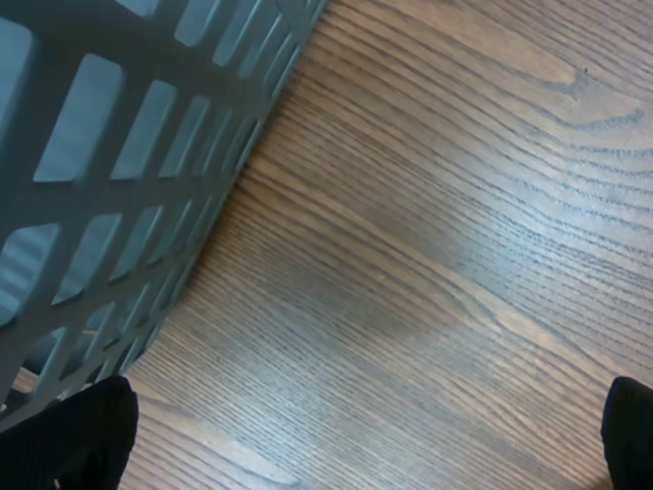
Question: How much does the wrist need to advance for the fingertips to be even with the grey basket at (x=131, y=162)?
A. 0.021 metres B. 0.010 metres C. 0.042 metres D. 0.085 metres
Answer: C

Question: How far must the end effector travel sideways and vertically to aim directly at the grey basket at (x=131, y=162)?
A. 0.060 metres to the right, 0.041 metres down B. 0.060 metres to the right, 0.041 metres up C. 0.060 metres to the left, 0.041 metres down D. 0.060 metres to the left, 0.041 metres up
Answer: D

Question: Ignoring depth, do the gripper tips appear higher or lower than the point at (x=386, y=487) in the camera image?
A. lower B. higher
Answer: B

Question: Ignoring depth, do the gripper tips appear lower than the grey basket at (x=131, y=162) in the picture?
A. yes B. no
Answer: A

